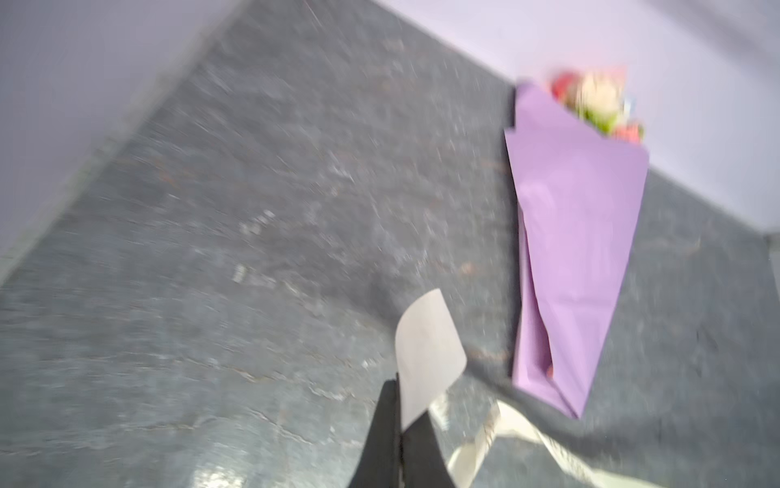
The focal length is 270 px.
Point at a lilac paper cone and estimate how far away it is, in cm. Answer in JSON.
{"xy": [578, 173], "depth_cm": 41.7}
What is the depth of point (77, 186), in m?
0.270
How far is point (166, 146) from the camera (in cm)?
30.4
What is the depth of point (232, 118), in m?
0.335
